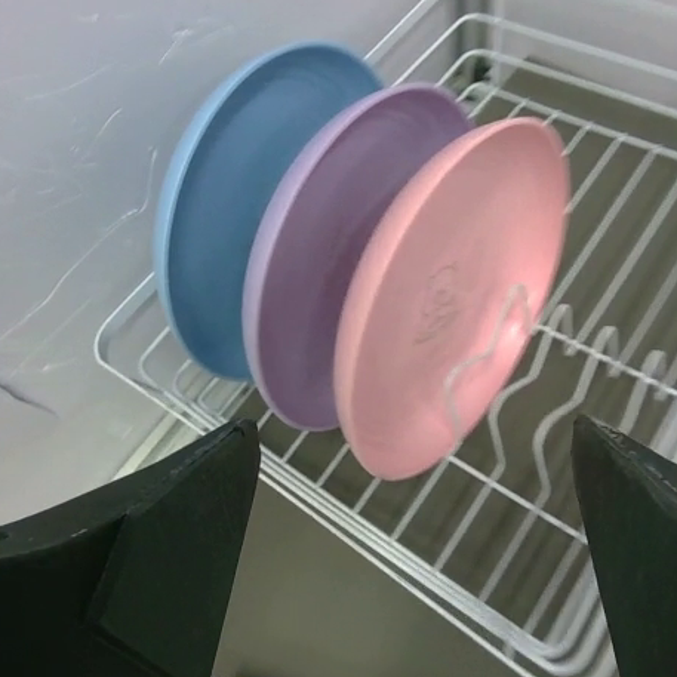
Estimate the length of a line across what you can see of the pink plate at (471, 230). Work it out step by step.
Real span ≈ 18.0 cm
Edge pixels: (366, 468), (527, 118)
Span in pixels = √((527 − 366)² + (468 − 118)²) = 385 px
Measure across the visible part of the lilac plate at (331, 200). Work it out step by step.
Real span ≈ 16.2 cm
Edge pixels: (265, 399), (405, 85)
Span in pixels = √((405 − 265)² + (399 − 85)²) = 344 px
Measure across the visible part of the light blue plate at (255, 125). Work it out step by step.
Real span ≈ 16.2 cm
Edge pixels: (179, 336), (312, 43)
Span in pixels = √((312 − 179)² + (336 − 43)²) = 322 px
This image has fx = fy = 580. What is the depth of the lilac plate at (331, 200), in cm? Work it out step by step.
Distance from the camera = focal length × real span ÷ span in pixels = 580 × 16.2 ÷ 344 = 27.3 cm
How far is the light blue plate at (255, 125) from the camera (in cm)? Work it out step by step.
Distance from the camera = focal length × real span ÷ span in pixels = 580 × 16.2 ÷ 322 = 29.2 cm
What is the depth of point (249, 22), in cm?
33.0
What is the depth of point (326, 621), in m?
0.337
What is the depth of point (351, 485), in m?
0.372
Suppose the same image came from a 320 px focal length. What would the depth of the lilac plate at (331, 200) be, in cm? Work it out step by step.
Distance from the camera = focal length × real span ÷ span in pixels = 320 × 16.2 ÷ 344 = 15.1 cm
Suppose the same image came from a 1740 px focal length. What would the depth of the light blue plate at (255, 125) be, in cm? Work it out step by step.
Distance from the camera = focal length × real span ÷ span in pixels = 1740 × 16.2 ÷ 322 = 87.5 cm
